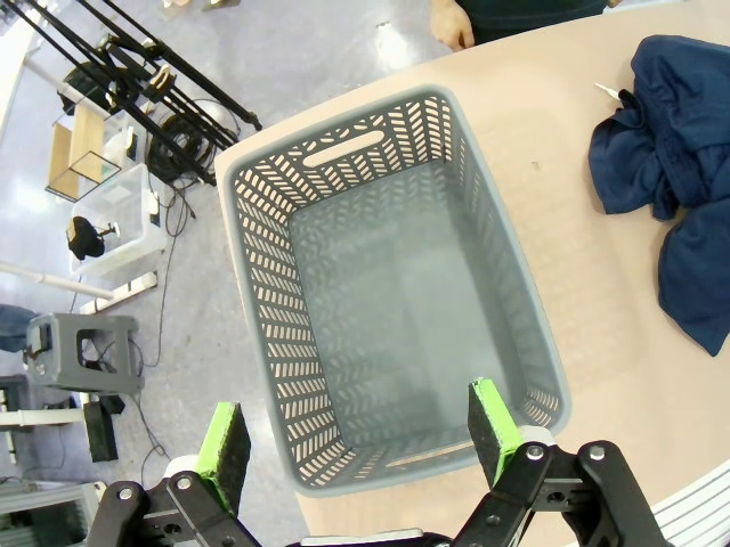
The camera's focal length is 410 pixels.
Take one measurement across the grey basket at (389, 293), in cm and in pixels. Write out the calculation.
Real size ≈ 22.0 cm
Edge pixels: (255, 341), (519, 249)
Apparent size = √((519 − 255)² + (341 − 249)²) = 280 px
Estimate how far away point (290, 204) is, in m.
0.456
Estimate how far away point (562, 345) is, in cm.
38.2
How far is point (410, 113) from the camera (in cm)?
36.0
